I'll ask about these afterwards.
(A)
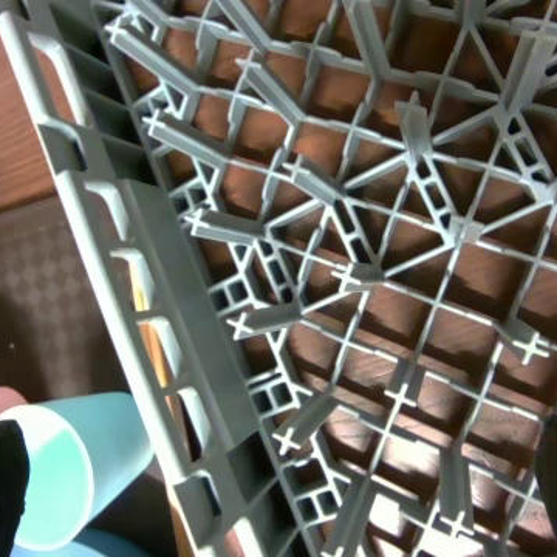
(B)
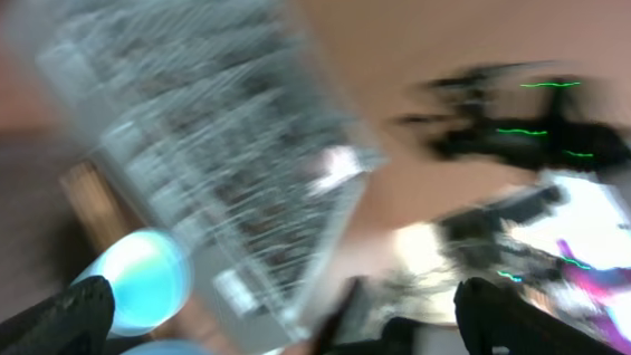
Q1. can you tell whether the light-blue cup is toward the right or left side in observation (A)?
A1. left

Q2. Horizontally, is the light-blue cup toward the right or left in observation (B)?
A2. left

